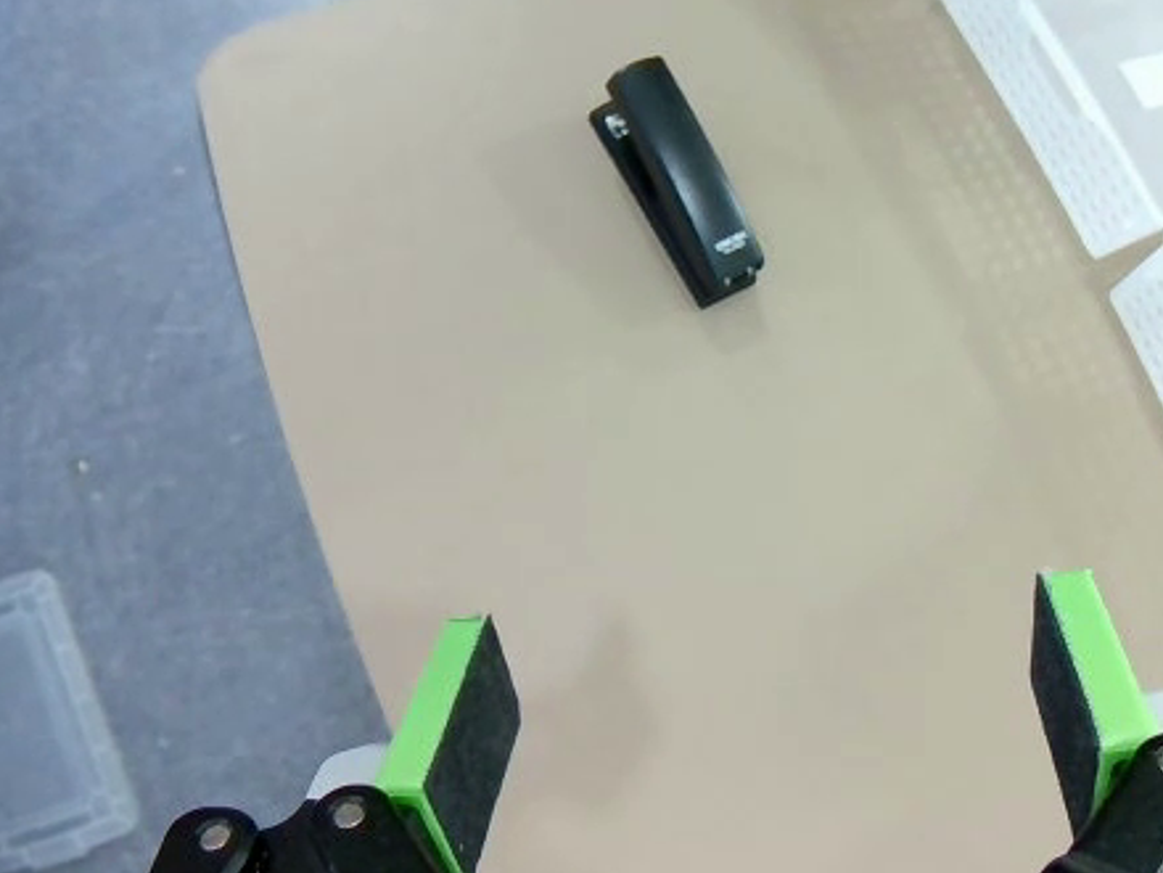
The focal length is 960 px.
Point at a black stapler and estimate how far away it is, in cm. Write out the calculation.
Location: (651, 133)
Opposite edges: (616, 72), (736, 289)
Apparent size = √((736 - 616)² + (289 - 72)²) = 248 px
Actual size ≈ 11.7 cm
Depth = focal length · actual size / apparent size = 960 · 11.7 / 248 = 45.3 cm
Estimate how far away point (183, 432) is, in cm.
127.7
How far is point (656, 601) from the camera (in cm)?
42.3
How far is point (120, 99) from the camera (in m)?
1.41
